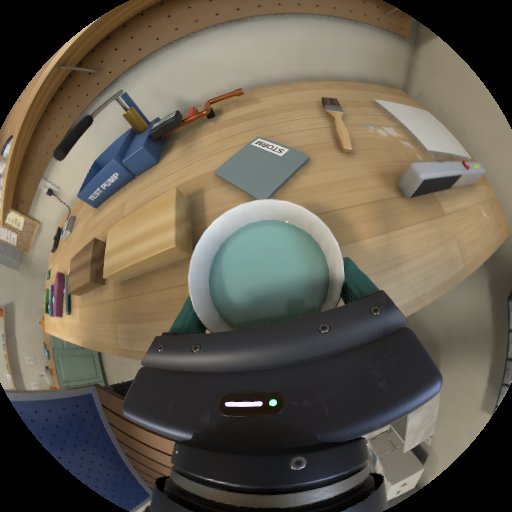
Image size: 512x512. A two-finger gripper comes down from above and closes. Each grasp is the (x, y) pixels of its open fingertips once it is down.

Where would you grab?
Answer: [[318, 119], [354, 123]]

